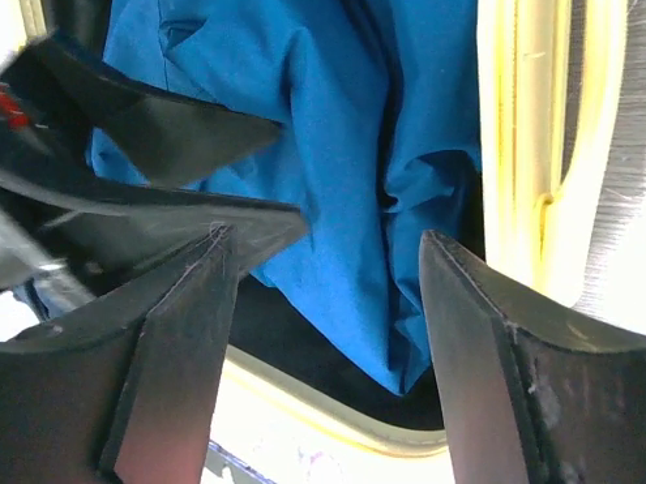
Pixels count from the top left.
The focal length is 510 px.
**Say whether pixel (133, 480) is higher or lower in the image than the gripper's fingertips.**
lower

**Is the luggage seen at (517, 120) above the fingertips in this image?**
yes

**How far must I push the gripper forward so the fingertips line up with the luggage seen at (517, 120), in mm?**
45 millimeters

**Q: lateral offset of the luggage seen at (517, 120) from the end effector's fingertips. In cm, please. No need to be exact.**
right: 6 centimeters

